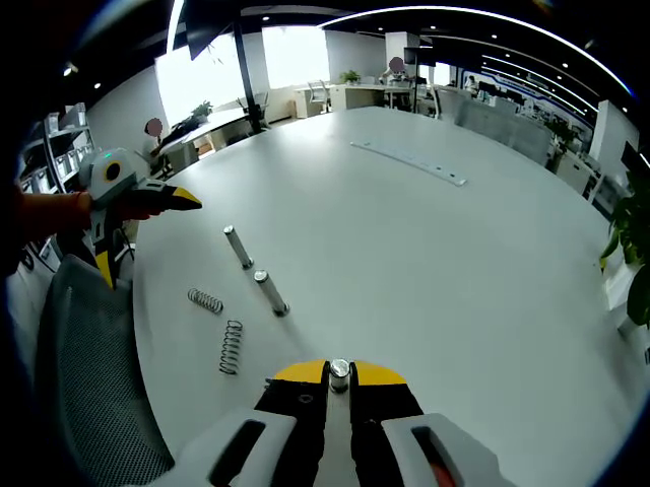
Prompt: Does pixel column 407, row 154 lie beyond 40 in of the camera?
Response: No.

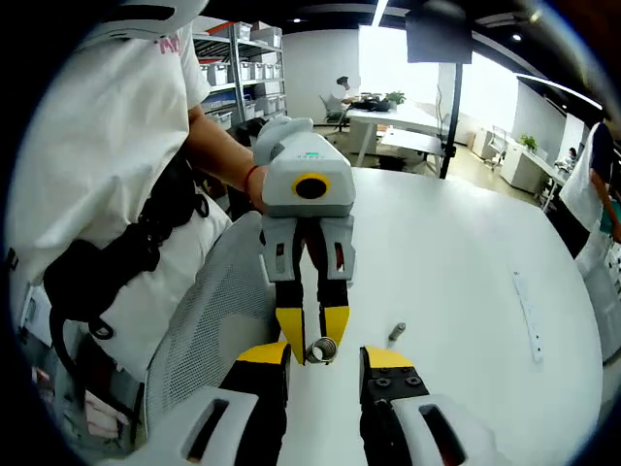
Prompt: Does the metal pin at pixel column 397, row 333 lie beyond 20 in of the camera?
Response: No.

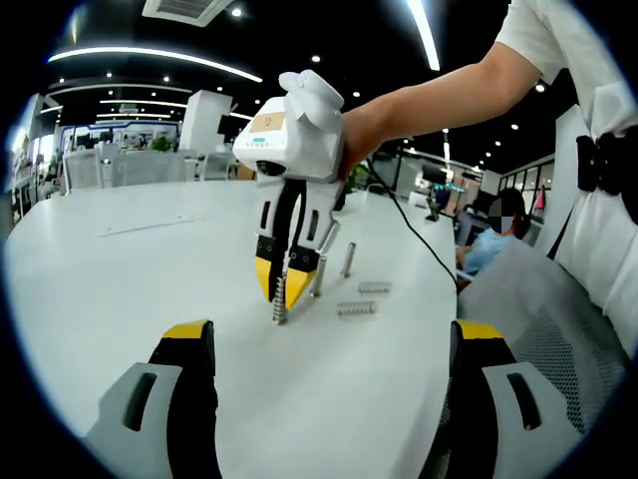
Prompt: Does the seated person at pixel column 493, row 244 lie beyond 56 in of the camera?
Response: No.

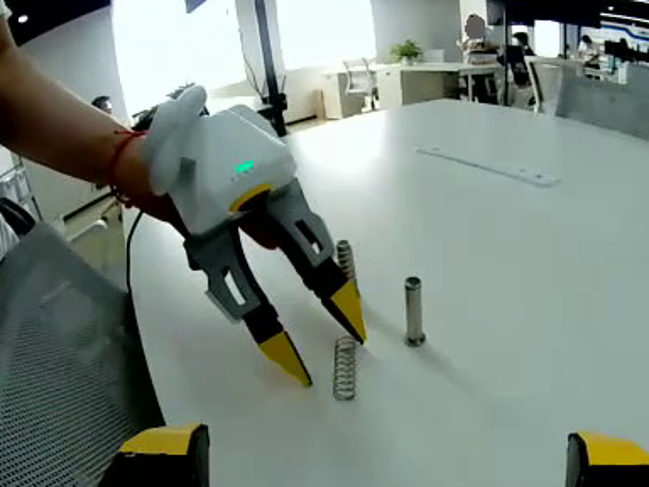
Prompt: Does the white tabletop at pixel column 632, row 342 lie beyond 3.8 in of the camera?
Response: Yes.

